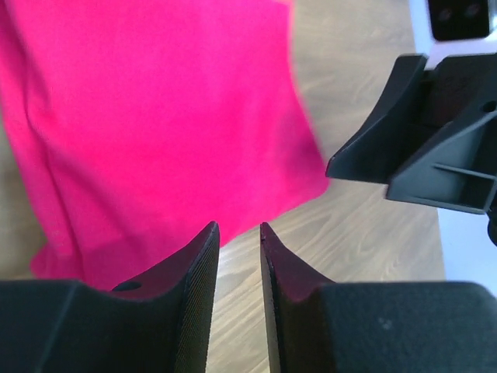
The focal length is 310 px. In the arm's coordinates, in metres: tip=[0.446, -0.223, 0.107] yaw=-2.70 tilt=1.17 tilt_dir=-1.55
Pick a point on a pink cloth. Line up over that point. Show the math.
Pink cloth: at (156, 122)
Where the gripper would land: (163, 228)
Offset right in the image ≈ -0.007 m
Offset up in the image ≈ 0.071 m
Image right, in the arm's axes = (cos(yaw), sin(yaw)) = (cos(-2.70), sin(-2.70)) = (-0.904, -0.427)
Image up, in the arm's axes = (-sin(yaw), cos(yaw)) = (0.427, -0.904)
Move = offset right × image right + offset up × image up = -0.007 × (-0.904, -0.427) + 0.071 × (0.427, -0.904) = (0.037, -0.061) m
Goal = tip + move = (0.446, -0.223) + (0.037, -0.061) = (0.483, -0.284) m
Length of the move = √(0.037² + (-0.061)²) = 0.071 m
Lined up already (within 0.02 m)? 0.071 ≥ 0.02, so no
